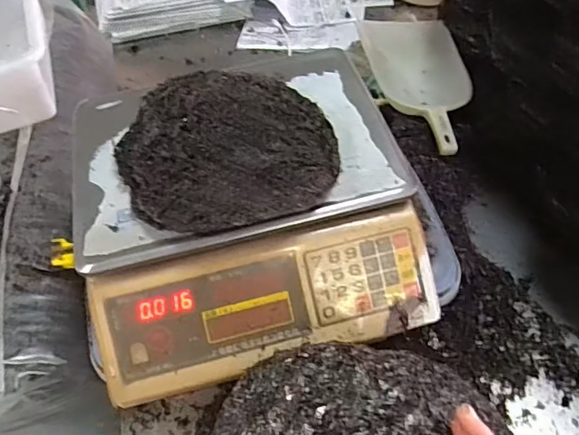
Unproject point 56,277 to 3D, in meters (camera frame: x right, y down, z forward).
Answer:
(-0.275, 0.070, 0.560)

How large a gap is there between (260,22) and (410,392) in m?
0.942

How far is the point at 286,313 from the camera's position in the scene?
1.496 feet

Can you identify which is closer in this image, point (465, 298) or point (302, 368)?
point (302, 368)

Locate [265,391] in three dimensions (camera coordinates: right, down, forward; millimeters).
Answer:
(-20, 143, 391)

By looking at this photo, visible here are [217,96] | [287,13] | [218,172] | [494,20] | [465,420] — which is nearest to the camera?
[465,420]

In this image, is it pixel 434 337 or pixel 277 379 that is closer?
pixel 277 379

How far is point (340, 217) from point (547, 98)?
44.9 cm

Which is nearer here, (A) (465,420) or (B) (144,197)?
(A) (465,420)

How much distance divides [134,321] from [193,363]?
0.067 meters

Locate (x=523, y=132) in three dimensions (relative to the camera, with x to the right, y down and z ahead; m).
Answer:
(0.369, -0.133, 0.752)

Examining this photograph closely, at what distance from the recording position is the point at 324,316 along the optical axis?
45.9cm

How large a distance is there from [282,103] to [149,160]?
0.147 metres

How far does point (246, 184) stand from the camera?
42.9 centimetres

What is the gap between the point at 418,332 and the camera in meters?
0.631

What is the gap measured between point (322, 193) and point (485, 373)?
367 mm

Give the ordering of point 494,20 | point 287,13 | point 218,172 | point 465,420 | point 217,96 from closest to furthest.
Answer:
1. point 465,420
2. point 218,172
3. point 217,96
4. point 494,20
5. point 287,13

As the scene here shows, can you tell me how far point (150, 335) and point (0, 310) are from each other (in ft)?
0.615

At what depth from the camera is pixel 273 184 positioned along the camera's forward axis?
0.428 meters

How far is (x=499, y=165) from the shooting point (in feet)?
2.625

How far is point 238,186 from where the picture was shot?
0.429 metres

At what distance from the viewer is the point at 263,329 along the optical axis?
1.488 feet

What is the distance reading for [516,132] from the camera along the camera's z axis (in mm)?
765
